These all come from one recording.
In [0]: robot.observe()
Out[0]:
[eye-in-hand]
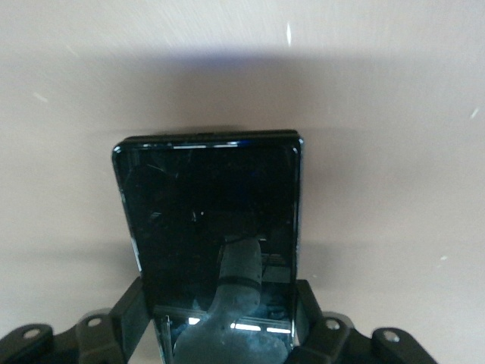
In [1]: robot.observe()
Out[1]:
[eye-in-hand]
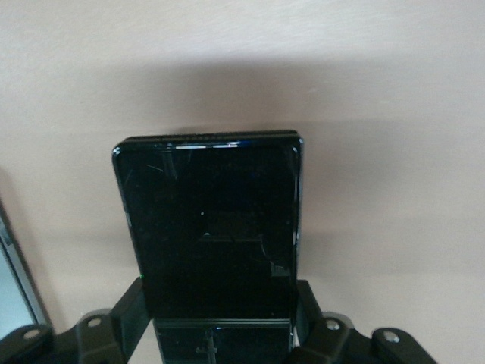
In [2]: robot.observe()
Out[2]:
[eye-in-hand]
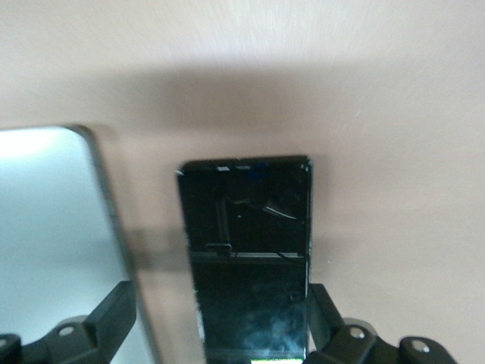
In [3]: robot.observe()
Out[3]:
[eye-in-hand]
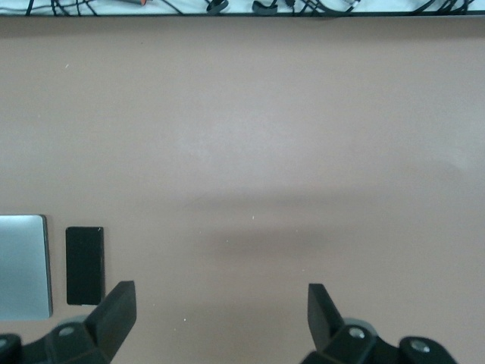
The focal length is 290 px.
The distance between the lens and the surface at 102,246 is 576mm.
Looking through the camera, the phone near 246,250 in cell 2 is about 155mm away.
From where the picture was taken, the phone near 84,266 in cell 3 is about 576mm away.
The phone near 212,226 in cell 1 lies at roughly 120mm from the camera.
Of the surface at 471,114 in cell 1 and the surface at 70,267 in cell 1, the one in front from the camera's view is the surface at 471,114 in cell 1.
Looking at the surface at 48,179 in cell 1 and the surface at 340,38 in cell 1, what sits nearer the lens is the surface at 340,38 in cell 1.
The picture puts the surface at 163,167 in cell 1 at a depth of 110mm.
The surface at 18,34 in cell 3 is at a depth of 551mm.
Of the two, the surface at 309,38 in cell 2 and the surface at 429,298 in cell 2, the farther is the surface at 429,298 in cell 2.
